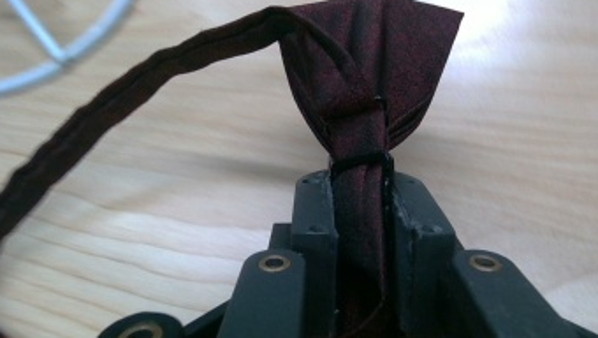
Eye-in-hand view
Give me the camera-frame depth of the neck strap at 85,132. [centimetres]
17.8 centimetres from the camera.

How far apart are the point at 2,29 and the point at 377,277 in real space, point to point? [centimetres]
Estimated: 25.1 centimetres.

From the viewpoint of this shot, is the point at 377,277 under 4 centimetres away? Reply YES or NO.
NO.

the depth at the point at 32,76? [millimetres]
198 millimetres.

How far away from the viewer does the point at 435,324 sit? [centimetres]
Maybe 7.6 centimetres.

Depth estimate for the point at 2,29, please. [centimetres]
The point at 2,29 sits about 22.6 centimetres away.

